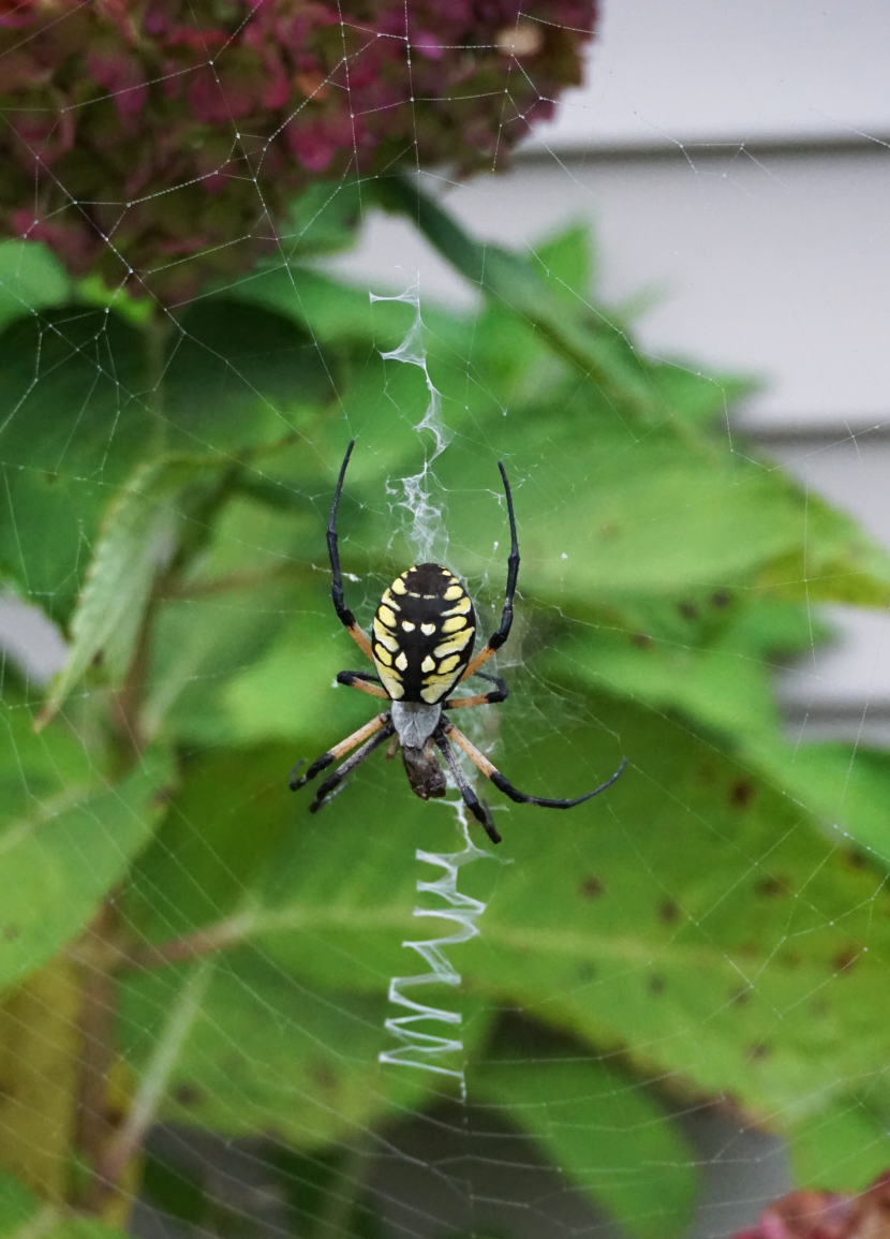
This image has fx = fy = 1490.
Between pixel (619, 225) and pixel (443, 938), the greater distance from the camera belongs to pixel (619, 225).
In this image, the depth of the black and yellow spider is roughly 15.5 centimeters.
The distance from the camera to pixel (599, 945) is 15.5 centimeters.
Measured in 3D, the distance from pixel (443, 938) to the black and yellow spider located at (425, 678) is 2.7 centimeters.
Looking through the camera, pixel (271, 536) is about 14.8 centimeters away.
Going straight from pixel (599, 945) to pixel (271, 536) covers 5.4 centimeters.
